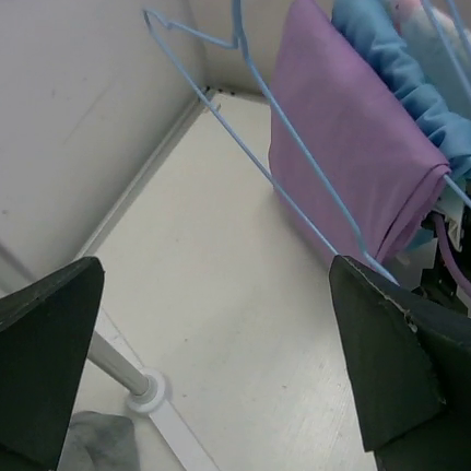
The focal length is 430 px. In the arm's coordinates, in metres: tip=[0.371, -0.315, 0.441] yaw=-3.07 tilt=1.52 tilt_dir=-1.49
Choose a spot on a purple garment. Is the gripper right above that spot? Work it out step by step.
Purple garment: at (386, 171)
Spot straight below the gripper: (288, 448)
Error right in the image: about 0.116 m
Error up in the image: about 0.180 m
Image right, in the arm's axes = (cos(yaw), sin(yaw)) = (cos(-3.07), sin(-3.07)) = (-0.997, -0.072)
Image up, in the arm's axes = (-sin(yaw), cos(yaw)) = (0.072, -0.997)
Move = error right * image right + error up * image up = 0.116 * (-0.997, -0.072) + 0.180 * (0.072, -0.997) = (-0.103, -0.188) m
Target = tip + move = (0.371, -0.315) + (-0.103, -0.188) = (0.268, -0.503) m
Distance to move = sqrt((-0.103)^2 + (-0.188)^2) = 0.214 m
Lined up (within 0.02 m)? 0.214 >= 0.02, so no
